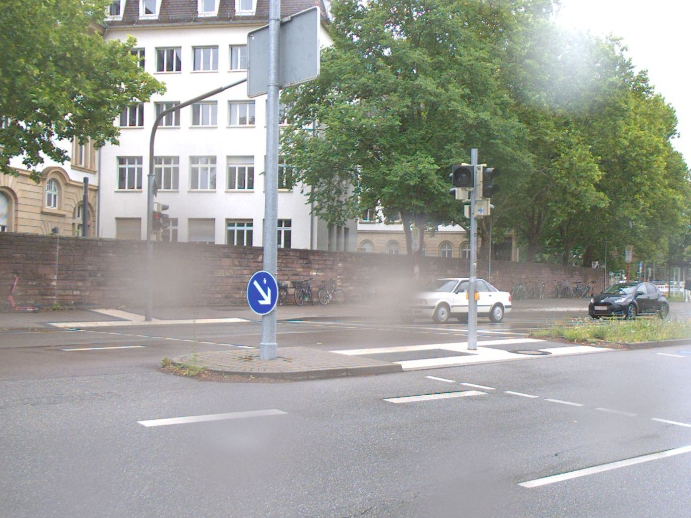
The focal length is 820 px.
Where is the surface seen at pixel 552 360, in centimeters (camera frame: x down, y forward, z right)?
(160, 1331, 342)

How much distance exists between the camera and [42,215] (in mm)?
44482

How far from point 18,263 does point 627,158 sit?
31.8 metres

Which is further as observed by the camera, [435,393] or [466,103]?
[466,103]

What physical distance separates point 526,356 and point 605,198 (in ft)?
122

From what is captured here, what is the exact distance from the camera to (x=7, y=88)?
19957mm

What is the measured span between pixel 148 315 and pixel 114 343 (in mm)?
9303

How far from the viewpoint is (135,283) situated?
2846 cm

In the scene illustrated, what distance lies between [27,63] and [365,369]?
13412mm

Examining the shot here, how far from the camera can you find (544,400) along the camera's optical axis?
31.1ft

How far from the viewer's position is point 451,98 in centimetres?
3617

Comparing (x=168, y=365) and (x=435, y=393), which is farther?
(x=168, y=365)

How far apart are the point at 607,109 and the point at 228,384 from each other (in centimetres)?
3975

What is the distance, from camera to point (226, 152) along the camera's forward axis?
4804cm

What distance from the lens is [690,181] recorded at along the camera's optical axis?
221ft

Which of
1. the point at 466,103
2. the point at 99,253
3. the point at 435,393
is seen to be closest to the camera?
the point at 435,393

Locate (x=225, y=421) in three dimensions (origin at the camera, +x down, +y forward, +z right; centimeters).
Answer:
(143, 758, -111)

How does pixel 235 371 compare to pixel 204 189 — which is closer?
pixel 235 371

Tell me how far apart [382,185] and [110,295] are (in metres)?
13.9

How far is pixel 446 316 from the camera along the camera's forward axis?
24861 mm

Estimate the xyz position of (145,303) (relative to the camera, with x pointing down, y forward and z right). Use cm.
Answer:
(147, 2881, -695)

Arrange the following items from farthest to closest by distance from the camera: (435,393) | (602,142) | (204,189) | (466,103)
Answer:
(204,189), (602,142), (466,103), (435,393)

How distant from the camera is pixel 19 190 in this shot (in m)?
42.6
